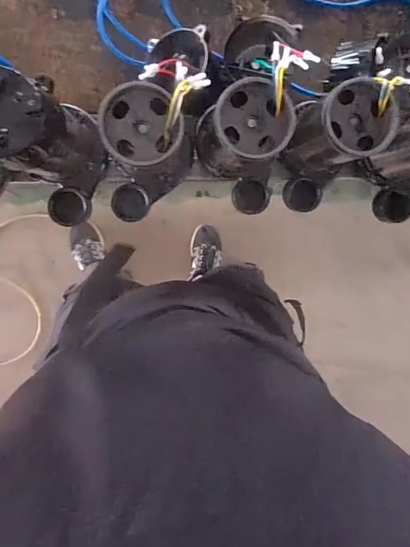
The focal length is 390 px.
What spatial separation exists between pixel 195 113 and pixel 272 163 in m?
0.160

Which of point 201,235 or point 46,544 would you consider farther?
point 201,235

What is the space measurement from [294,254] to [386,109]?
126.8 cm

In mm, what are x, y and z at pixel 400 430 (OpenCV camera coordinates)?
(775, 611, 1605)

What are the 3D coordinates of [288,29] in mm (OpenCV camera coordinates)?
(105, -307, 457)

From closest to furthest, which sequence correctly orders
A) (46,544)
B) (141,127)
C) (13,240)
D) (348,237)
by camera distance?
(46,544)
(141,127)
(13,240)
(348,237)

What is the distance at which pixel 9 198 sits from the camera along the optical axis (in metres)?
1.299

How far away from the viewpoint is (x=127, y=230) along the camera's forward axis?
4.587ft

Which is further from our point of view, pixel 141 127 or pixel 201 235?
pixel 201 235

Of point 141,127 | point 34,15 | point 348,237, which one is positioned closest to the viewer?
point 141,127

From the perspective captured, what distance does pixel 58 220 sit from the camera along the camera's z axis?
58.7cm

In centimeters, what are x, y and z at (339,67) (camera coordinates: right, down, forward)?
(18.4, -28.1, 49.7)

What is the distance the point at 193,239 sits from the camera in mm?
1424

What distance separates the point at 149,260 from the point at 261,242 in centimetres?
52.9

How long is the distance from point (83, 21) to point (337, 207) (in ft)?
4.036

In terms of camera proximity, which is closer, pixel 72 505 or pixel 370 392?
pixel 72 505

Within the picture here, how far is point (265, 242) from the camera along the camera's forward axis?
1.704 metres

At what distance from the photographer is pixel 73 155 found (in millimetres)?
556

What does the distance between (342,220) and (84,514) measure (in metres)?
1.528

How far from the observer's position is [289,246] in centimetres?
169.4

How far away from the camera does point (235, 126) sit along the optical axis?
1.465ft

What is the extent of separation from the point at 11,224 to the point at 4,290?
0.243m

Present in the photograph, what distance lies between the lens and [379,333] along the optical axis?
1613 millimetres
